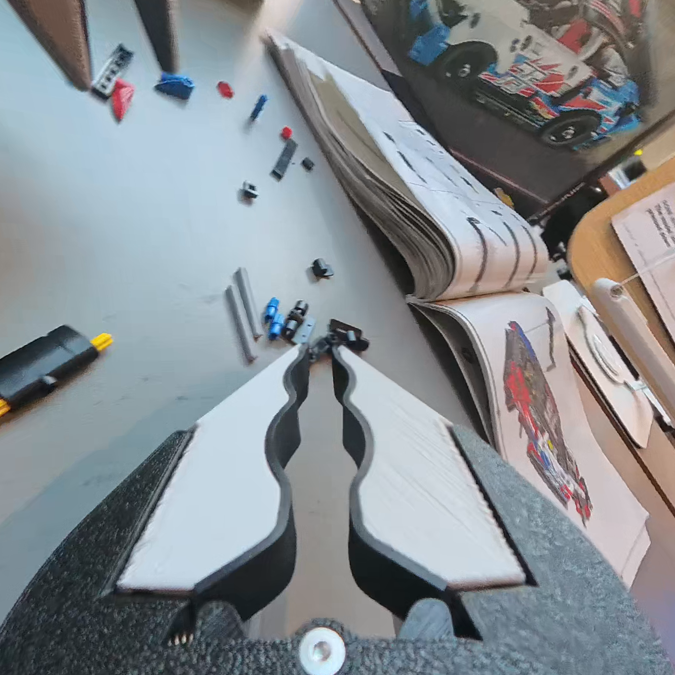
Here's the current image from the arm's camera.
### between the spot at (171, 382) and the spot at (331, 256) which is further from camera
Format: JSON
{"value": "spot at (331, 256)"}

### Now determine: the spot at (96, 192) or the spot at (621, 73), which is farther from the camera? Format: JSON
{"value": "spot at (621, 73)"}

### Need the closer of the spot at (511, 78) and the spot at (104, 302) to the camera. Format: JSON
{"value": "spot at (104, 302)"}

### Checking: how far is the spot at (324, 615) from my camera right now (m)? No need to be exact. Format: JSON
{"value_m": 0.14}

